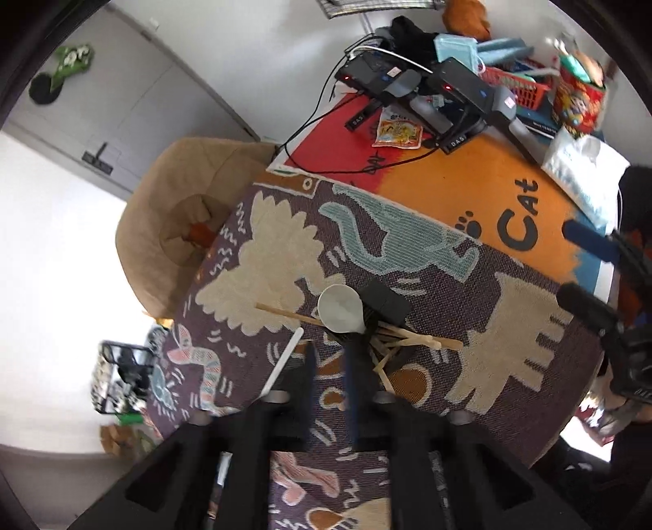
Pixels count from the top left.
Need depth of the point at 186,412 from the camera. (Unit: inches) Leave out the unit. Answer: 16.4
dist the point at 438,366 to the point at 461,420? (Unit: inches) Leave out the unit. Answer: 9.3
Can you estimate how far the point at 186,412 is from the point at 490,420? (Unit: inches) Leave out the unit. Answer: 21.4
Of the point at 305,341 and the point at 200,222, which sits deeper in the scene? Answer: point at 200,222
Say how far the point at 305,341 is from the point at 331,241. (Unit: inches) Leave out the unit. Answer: 6.1
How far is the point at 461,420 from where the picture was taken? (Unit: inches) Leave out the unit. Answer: 2.5
